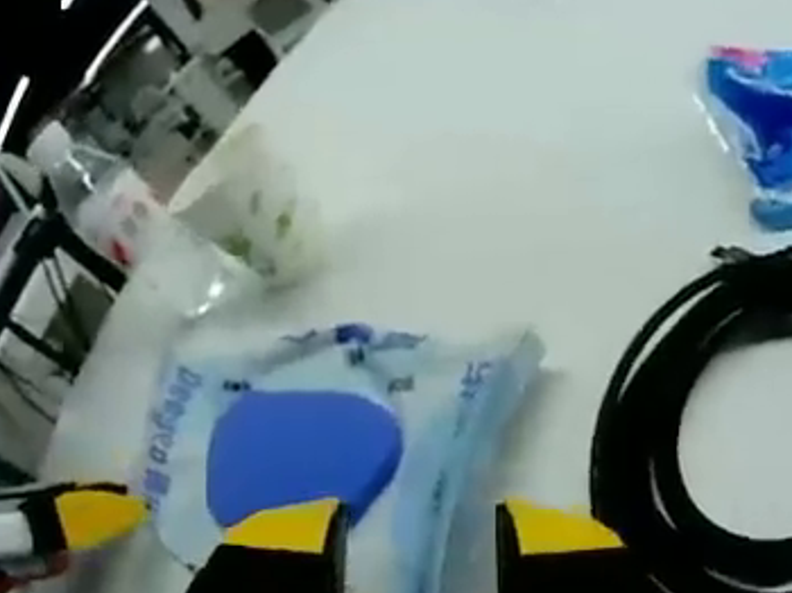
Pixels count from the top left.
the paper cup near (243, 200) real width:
2.3 inches
